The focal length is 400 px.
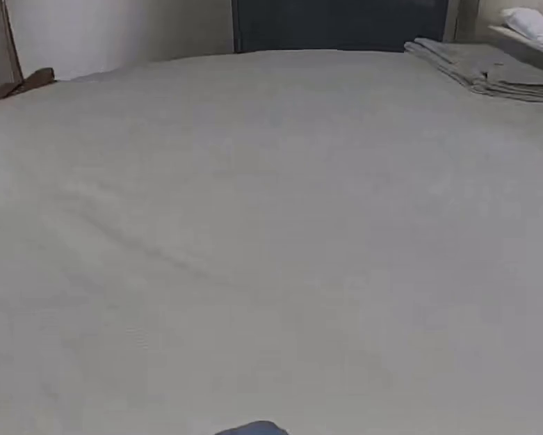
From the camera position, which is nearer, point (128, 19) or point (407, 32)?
point (128, 19)

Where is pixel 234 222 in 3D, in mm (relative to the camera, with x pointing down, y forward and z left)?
(4, 365, 34)

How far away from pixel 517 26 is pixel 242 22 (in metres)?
1.722

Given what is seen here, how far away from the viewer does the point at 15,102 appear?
0.826m

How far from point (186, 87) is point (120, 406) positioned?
24.77 inches

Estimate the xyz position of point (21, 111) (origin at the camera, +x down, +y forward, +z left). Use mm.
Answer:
(-259, 750, 539)

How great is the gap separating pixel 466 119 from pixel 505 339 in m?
0.462

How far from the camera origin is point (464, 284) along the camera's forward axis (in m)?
0.296

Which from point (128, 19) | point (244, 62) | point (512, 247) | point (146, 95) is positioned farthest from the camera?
point (128, 19)

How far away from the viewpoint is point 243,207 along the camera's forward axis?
38.4 centimetres

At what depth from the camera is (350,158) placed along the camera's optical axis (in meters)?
0.467

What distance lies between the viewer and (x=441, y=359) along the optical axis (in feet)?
0.781

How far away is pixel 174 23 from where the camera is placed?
2.221 meters

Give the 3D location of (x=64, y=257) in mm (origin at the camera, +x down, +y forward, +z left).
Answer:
(30, 335, 192)

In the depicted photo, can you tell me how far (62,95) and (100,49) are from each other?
1.686 m

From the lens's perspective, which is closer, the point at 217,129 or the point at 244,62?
the point at 217,129

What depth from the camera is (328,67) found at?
2.716 ft

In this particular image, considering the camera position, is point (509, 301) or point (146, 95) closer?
point (509, 301)

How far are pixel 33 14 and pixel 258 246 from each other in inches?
98.06

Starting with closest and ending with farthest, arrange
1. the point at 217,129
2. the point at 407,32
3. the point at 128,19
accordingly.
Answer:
1. the point at 217,129
2. the point at 128,19
3. the point at 407,32

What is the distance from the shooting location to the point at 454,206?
0.389 metres

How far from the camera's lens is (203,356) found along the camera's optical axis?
246 millimetres

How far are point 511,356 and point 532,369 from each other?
0.019 metres
